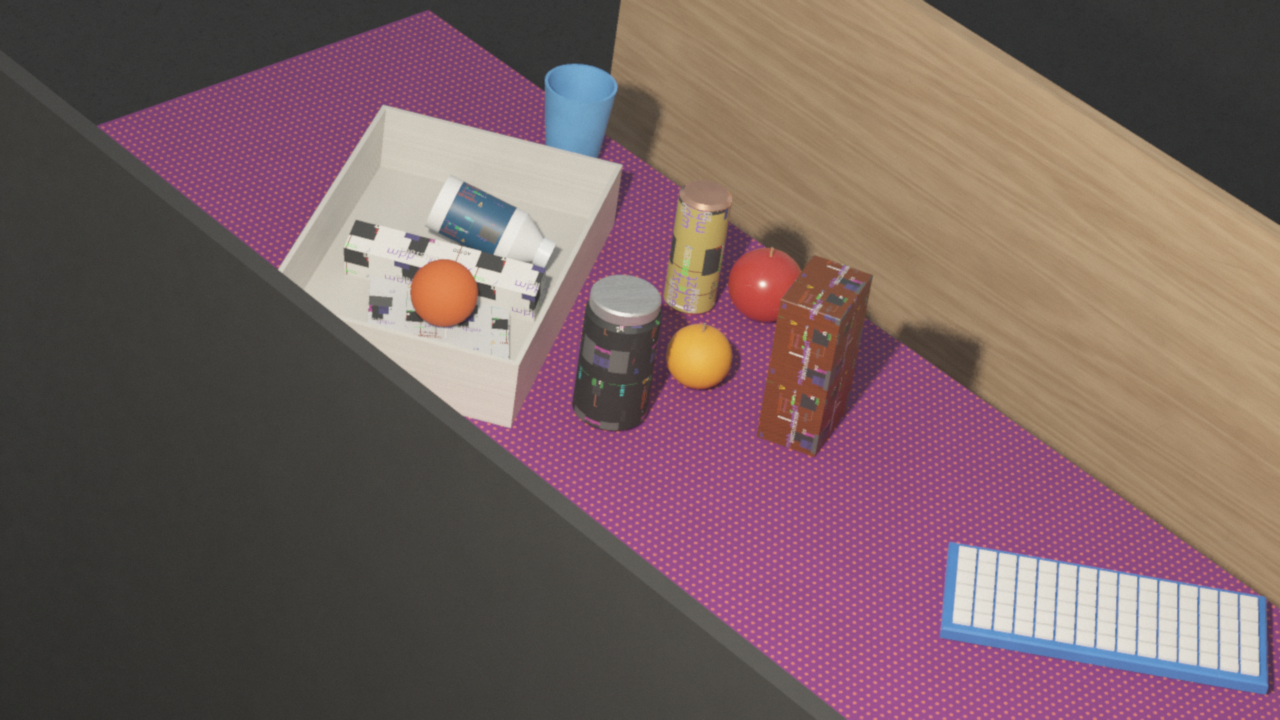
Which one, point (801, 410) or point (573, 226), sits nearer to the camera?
point (801, 410)

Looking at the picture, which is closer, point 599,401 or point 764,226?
point 599,401

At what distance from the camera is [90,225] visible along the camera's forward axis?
3.487m

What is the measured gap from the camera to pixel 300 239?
368.3 cm

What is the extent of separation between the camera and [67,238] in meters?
3.526

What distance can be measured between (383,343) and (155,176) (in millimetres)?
306

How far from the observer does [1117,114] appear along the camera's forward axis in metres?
5.895

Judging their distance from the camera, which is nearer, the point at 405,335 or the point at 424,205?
the point at 405,335

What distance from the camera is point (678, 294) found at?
148.71 inches

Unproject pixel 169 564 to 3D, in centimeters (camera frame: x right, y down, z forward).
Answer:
(-45.0, 19.6, 358.5)

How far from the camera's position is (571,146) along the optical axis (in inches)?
155.04

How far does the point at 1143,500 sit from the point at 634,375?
759mm

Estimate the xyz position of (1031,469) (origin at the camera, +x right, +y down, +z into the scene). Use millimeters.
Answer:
(381, 107, 3652)

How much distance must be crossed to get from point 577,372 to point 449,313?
0.495ft

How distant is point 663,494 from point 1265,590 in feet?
2.577

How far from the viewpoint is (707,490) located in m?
3.561

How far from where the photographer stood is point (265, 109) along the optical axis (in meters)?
4.003
